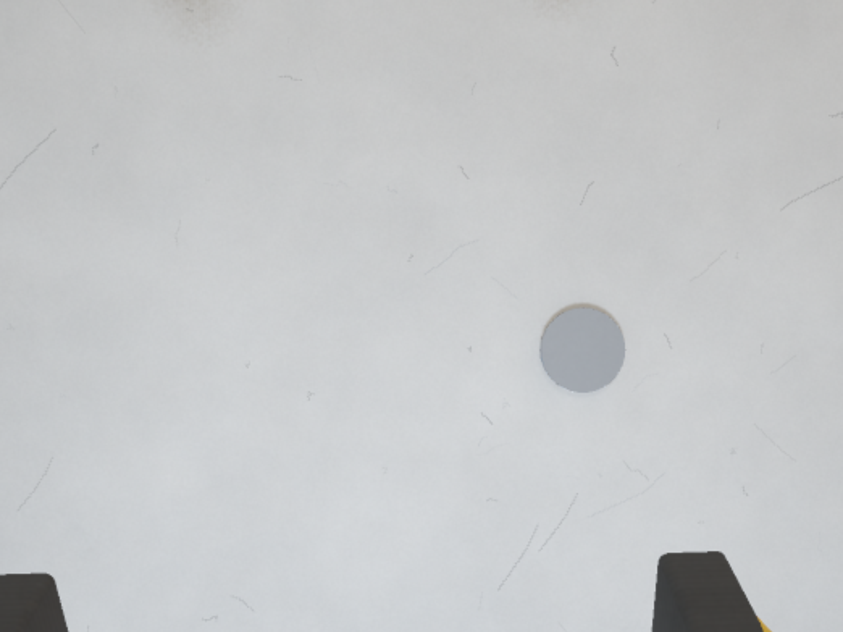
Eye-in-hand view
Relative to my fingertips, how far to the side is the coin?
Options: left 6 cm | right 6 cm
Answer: right 6 cm
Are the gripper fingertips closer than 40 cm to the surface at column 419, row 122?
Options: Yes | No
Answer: Yes
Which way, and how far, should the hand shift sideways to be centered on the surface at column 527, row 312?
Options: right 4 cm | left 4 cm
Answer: right 4 cm
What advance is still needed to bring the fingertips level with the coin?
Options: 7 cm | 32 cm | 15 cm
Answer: 15 cm
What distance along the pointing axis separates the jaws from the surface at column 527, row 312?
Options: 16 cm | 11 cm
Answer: 16 cm
